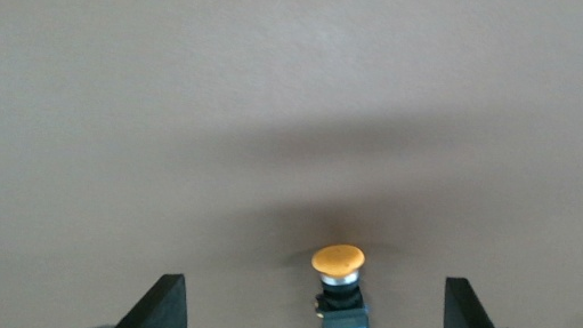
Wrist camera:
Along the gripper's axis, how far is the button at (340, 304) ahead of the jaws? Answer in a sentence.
The remaining forward travel before the fingers are even with the button at (340, 304) is 153 mm.
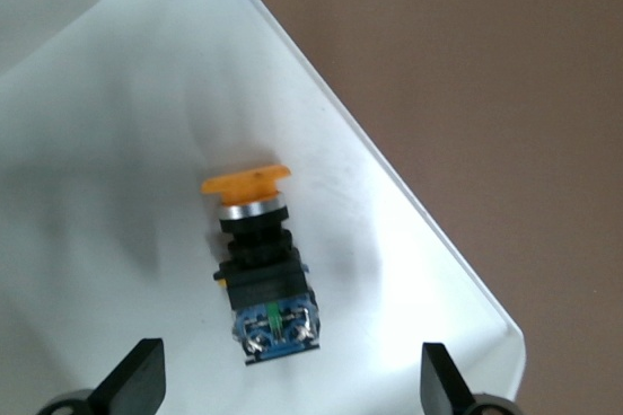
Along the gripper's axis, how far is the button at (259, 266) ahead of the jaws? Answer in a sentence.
The remaining forward travel before the fingers are even with the button at (259, 266) is 27 mm.
